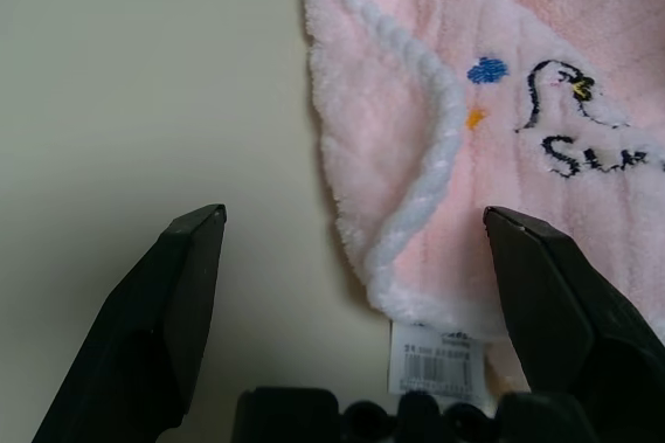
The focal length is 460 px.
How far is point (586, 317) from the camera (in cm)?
7.3
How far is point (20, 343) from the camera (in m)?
0.101
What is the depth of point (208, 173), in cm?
13.1
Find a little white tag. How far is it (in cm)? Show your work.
Location: (440, 364)
Opposite edges: (389, 361), (484, 372)
Size in pixels = √((484 − 389)² + (372 − 361)²) = 96 px
True size ≈ 2.5 cm
Distance = focal length × true size ÷ size in pixels = 460 × 2.5 ÷ 96 = 12.0 cm
